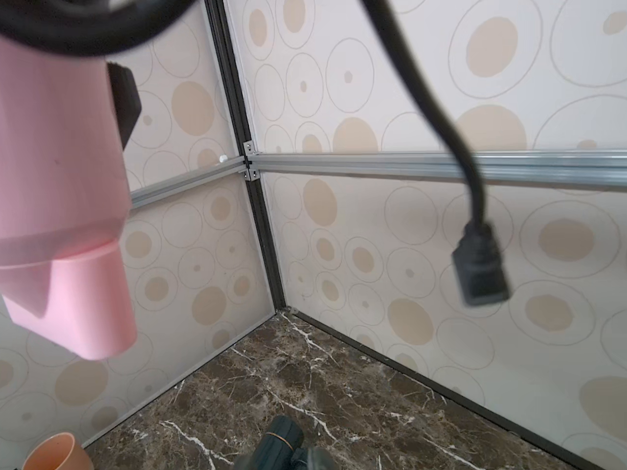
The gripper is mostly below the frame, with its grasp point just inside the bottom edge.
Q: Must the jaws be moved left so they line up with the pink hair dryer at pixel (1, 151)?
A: Yes
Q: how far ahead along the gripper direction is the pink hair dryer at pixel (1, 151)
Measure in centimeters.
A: Around 3 cm
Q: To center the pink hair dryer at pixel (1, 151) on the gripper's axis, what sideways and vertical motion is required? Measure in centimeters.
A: 8 cm left / 8 cm up
